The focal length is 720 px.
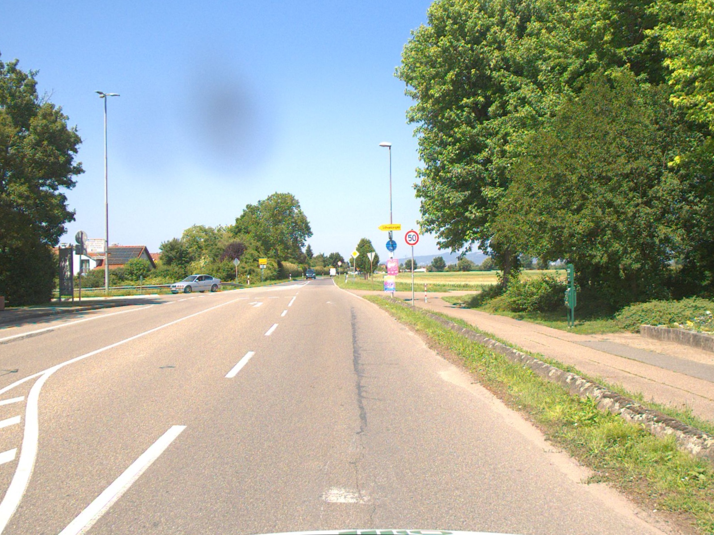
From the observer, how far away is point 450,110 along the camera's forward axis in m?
31.4

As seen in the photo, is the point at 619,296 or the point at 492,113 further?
the point at 492,113

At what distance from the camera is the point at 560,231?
22.0m

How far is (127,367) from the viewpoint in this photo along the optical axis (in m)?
10.9

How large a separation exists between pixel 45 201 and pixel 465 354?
2657cm

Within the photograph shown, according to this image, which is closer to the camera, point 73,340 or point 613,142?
point 73,340

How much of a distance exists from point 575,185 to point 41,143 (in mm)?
22900

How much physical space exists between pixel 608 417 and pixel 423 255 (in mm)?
21931

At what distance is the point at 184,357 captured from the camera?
12.0m

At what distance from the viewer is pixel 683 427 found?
227 inches

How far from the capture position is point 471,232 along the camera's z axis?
33.9 meters

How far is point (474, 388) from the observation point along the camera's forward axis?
9083mm

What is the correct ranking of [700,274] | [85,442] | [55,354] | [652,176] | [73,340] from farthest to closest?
1. [700,274]
2. [652,176]
3. [73,340]
4. [55,354]
5. [85,442]

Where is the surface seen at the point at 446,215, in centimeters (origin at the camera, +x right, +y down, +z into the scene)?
(422, -233, 3386)

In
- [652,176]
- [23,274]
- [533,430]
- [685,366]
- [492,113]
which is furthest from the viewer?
[23,274]

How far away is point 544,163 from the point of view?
2246cm

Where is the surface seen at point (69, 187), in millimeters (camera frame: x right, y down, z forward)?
(-14678, -3904, 36844)

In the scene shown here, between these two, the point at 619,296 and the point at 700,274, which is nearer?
the point at 619,296

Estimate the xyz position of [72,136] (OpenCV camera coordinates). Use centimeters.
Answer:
(-1290, -568, 3262)

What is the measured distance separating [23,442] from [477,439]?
3.96 metres

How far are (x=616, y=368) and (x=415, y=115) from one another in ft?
84.5

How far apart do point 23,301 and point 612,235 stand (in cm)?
2695

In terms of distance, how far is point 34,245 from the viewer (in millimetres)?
35076
